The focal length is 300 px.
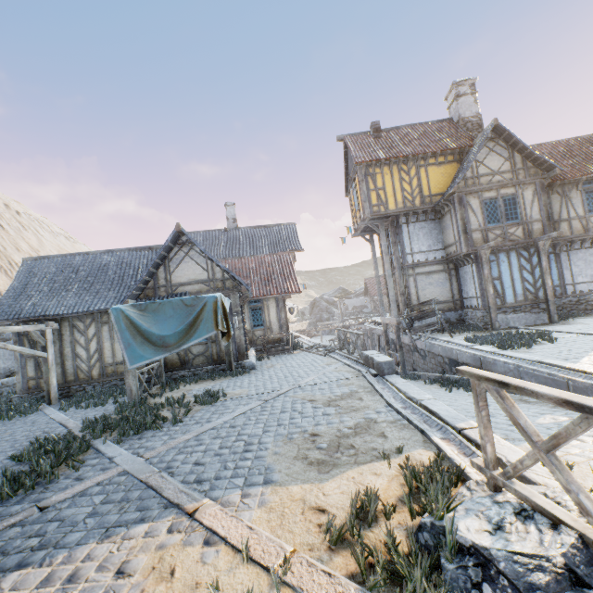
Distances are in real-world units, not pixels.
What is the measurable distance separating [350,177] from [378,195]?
3.90 meters

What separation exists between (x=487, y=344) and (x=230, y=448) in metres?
10.1

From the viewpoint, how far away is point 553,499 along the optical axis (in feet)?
8.27

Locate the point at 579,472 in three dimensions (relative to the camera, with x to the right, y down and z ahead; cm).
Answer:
(328, 204, 344)

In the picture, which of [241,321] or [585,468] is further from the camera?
[241,321]

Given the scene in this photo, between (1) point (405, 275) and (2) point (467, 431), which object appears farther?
(1) point (405, 275)

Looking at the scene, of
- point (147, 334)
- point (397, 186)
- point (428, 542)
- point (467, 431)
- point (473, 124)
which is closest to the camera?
point (428, 542)

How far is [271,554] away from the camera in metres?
2.74

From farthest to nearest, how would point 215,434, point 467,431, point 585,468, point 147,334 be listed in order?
point 147,334 → point 215,434 → point 467,431 → point 585,468

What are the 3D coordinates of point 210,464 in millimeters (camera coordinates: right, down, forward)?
(-1366, 2681, 4727)

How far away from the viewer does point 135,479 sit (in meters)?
4.58

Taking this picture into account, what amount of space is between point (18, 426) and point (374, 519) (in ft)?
34.5

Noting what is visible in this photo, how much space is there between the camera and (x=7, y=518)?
396cm

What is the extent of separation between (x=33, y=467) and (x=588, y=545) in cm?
761

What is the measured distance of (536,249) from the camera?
563 inches

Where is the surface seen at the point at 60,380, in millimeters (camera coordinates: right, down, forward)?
(-9662, 3436, 12148)

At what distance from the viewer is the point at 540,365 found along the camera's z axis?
7359 millimetres

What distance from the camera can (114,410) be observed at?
8.37 metres

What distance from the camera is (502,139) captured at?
48.3ft

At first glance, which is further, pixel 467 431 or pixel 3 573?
pixel 467 431

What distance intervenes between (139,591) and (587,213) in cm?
2180

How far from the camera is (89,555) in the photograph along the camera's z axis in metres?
3.11

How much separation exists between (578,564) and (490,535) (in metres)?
0.51
